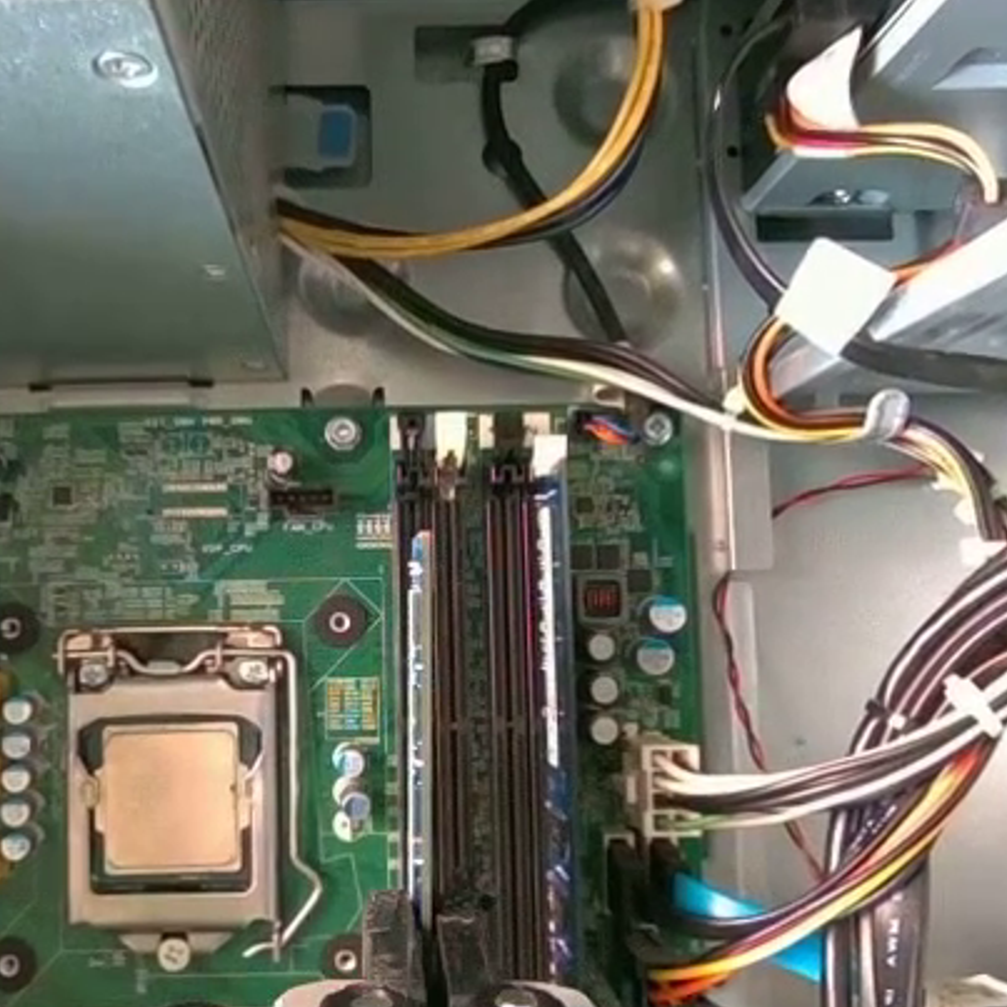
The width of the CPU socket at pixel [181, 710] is 1.8in.
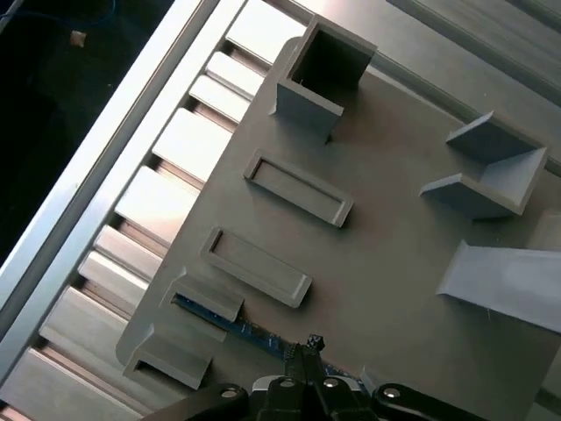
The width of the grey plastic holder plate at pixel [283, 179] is 0.7in.
